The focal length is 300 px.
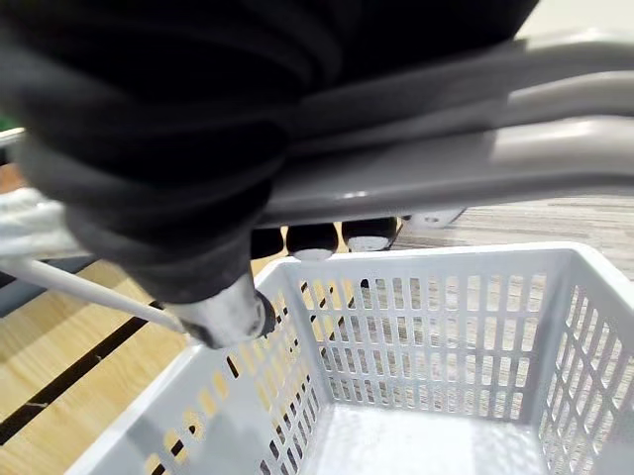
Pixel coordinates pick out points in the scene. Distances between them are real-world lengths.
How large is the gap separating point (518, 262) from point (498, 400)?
149 mm

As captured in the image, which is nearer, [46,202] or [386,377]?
[46,202]

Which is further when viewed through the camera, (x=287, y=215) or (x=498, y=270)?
(x=498, y=270)

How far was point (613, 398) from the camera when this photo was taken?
0.175 metres

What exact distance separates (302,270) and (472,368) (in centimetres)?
18.9

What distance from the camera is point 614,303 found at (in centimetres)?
17.9

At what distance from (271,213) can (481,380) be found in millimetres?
313

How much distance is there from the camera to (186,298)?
72mm

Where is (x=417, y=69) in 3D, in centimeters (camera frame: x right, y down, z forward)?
(1.9, -3.1, 5.1)

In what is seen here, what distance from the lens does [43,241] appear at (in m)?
0.082

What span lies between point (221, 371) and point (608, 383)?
0.823 feet

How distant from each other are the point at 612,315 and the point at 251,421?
0.847 ft

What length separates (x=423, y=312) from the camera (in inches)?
11.15

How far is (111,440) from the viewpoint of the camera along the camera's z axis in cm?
14.8

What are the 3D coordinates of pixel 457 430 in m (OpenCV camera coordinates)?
(0.151, 0.186, 0.305)

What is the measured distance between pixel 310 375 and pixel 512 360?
19.7 centimetres

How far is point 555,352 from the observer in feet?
0.837

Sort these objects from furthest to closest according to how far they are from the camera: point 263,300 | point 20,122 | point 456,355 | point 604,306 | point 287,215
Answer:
point 456,355 > point 604,306 > point 263,300 > point 287,215 > point 20,122

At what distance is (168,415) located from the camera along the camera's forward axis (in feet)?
0.572

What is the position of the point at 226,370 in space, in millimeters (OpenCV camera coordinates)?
(-61, 90, 221)

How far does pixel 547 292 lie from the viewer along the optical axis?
23.9cm

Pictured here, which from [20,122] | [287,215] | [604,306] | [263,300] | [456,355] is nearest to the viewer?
[20,122]

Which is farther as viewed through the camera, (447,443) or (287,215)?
(447,443)
